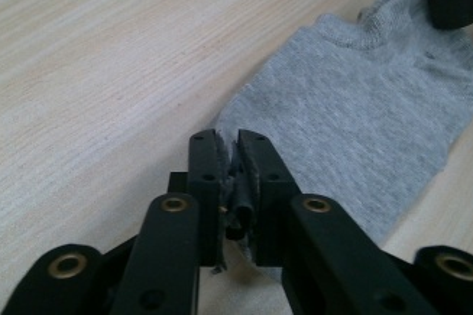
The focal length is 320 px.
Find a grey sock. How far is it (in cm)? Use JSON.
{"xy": [360, 98], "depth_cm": 13.8}
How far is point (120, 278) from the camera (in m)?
0.07
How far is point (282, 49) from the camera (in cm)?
13.9
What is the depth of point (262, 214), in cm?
7.7
